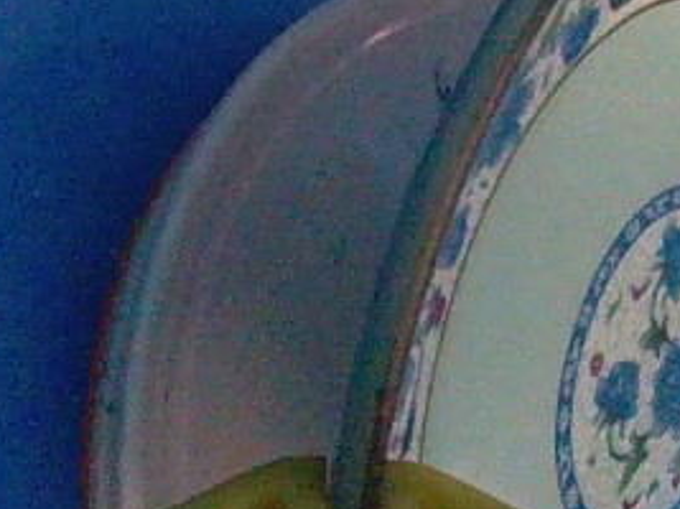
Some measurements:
depth reading for the surface at (525, 271) - 0.121 m.
the surface at (115, 85) behind the surface at (650, 138) (depth) - 0.023 m.
est. distance the surface at (650, 138) to the surface at (311, 316) - 0.053 m.
measured depth of the surface at (579, 171) - 0.124 m.
distance from camera to the surface at (311, 57) - 0.143 m.
the surface at (311, 316) camera depth - 0.145 m.
